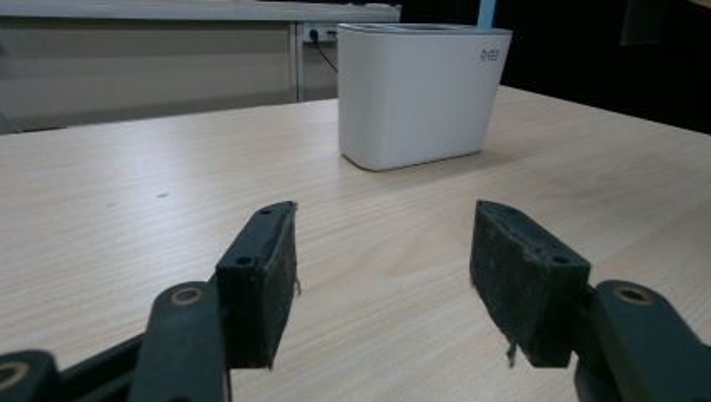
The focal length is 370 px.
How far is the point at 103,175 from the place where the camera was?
285 mm

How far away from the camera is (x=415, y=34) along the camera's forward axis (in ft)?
0.85

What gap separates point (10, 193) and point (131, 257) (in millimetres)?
135

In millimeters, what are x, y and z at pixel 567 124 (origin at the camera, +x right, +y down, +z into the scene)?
(282, -102, 482)

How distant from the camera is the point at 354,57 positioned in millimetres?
283

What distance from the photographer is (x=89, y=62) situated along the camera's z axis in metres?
1.26

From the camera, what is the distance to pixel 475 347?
0.16 metres

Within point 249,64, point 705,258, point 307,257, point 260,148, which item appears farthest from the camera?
point 249,64

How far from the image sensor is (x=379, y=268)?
0.667 feet

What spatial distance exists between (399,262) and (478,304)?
0.158 feet

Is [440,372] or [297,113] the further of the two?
[297,113]

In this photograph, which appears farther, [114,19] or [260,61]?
[260,61]

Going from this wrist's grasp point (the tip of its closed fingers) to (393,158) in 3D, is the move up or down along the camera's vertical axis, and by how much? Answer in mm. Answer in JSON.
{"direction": "up", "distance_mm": 44}

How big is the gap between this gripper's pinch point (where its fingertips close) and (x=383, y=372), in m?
0.07

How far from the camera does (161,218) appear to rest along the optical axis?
9.29 inches

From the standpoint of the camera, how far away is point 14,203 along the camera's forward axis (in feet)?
0.80

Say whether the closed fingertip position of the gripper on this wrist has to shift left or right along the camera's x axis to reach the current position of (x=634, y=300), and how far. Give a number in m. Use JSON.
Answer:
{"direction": "right", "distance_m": 0.040}

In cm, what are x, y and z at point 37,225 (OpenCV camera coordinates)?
(-19.5, 1.5, 22.1)

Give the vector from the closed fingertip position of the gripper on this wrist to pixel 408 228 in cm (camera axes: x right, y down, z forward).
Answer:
(2.5, 1.1, 12.8)

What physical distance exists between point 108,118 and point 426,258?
61.19 inches

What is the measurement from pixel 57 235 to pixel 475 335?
0.24 m

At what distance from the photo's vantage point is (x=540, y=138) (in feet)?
1.39

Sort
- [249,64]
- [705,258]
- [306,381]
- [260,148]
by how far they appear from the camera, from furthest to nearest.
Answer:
[249,64] → [260,148] → [705,258] → [306,381]

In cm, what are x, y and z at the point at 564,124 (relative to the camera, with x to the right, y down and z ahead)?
(27.7, -10.2, 48.1)

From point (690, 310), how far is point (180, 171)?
347mm

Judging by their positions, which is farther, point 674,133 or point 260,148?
point 674,133

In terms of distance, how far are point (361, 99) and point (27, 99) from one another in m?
1.47
